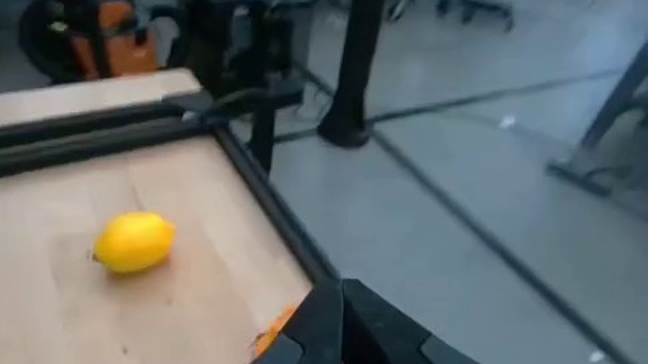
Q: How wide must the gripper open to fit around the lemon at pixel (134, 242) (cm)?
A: I'd say 6.1 cm.
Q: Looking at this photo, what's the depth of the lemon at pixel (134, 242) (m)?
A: That's 0.366 m.
